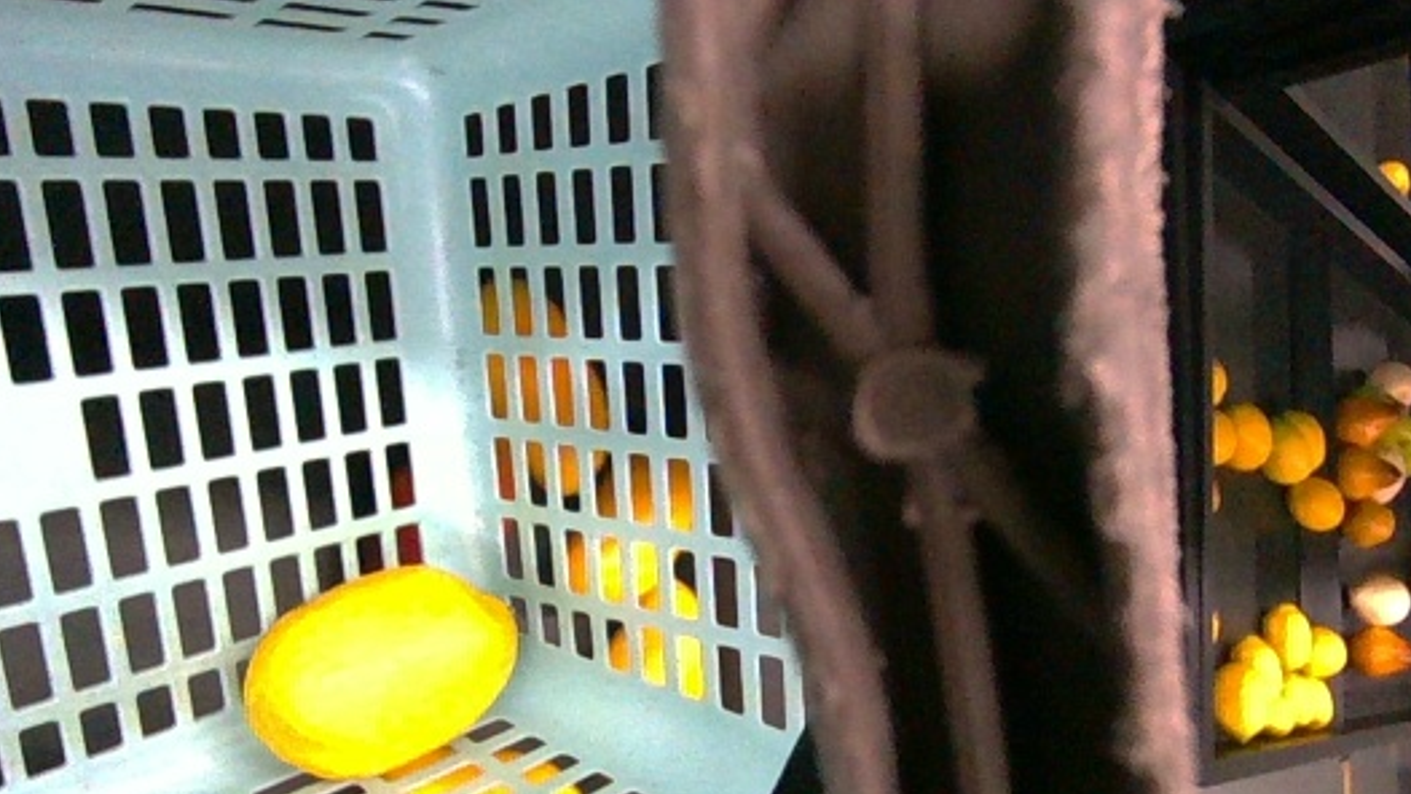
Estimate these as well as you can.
Hey, can you tell me if the bigger orange-yellow fruit located at 379,669 is wider than 70mm? True or false?
Answer:
False
Judging by the image, which way, down or up, should the basket located at 301,253 go to reach the bigger orange-yellow fruit located at 379,669?
Answer:
Down
Without touching the camera, which way should the bigger orange-yellow fruit located at 379,669 be moved sideways so that it's centred horizontally in the frame?
Answer:
Right
